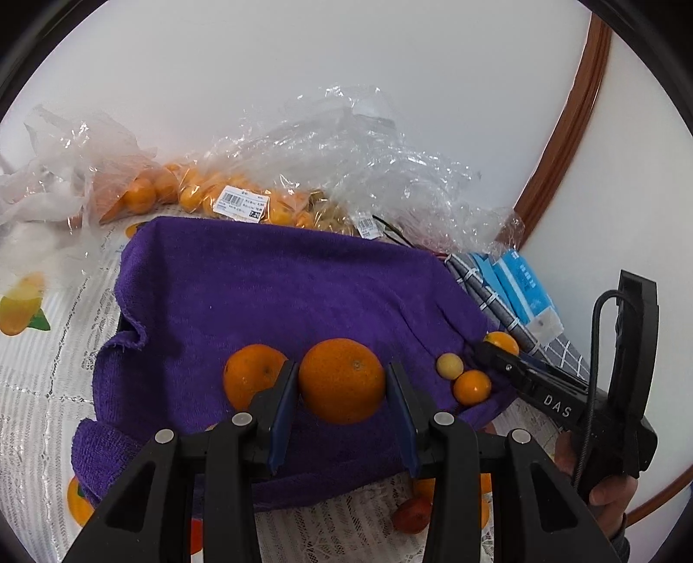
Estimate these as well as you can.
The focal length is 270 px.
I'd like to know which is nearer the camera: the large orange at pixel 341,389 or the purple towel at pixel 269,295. The large orange.
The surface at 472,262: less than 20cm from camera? No.
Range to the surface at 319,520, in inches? 4.3in.
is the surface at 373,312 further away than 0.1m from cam Yes.
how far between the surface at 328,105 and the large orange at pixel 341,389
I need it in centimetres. 37.3cm.
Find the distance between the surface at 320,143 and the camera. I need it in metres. 0.323m.
